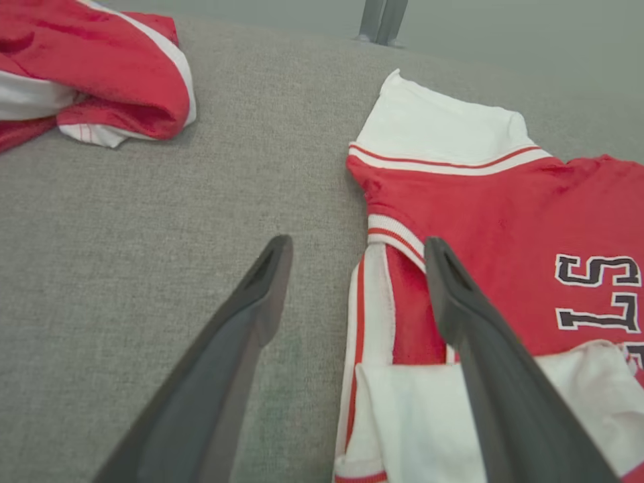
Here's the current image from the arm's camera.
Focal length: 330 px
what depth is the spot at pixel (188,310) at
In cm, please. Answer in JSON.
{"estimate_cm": 16.1}

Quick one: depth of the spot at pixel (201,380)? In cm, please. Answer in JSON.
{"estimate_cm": 6.4}

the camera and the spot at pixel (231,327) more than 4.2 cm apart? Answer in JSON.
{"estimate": true}

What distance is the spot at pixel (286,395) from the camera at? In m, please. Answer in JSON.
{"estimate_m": 0.149}

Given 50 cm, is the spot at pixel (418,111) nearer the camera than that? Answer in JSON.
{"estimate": true}

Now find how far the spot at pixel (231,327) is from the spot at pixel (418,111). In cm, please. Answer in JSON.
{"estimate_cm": 24.2}

